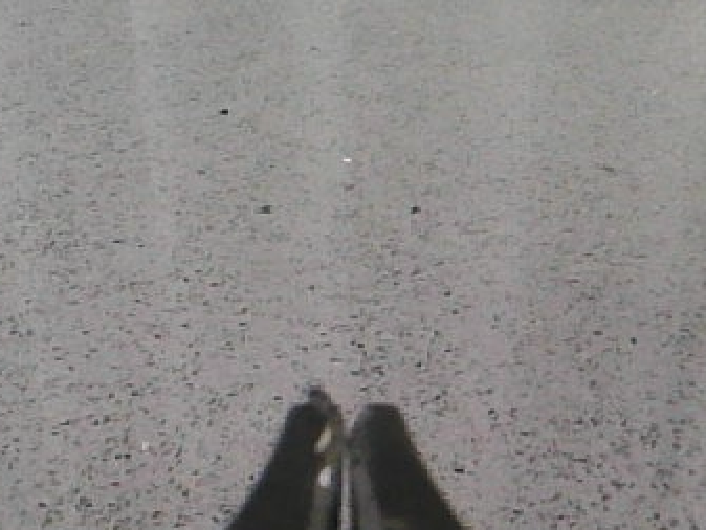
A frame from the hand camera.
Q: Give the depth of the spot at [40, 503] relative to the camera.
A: 285 millimeters.
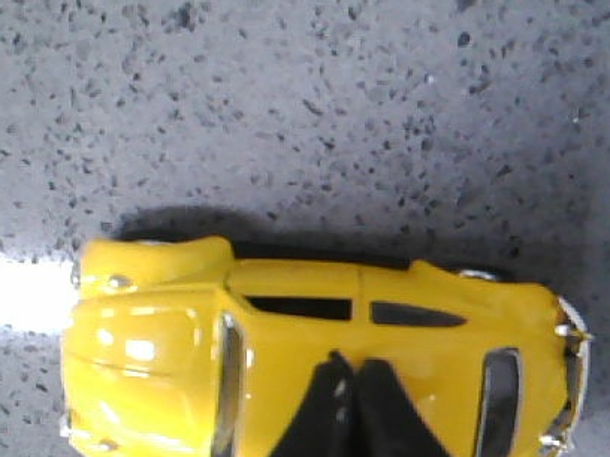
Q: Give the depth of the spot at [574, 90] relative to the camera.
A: 157 millimeters.
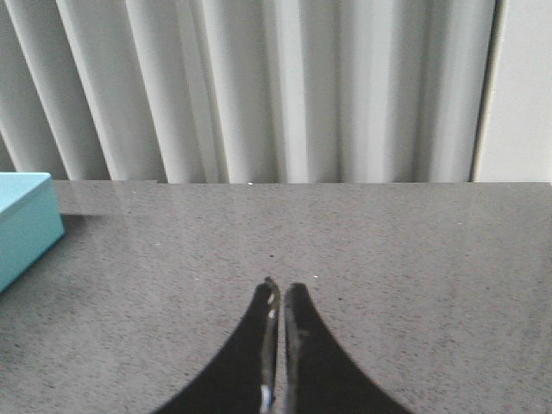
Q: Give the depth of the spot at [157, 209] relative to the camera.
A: 719 millimeters.
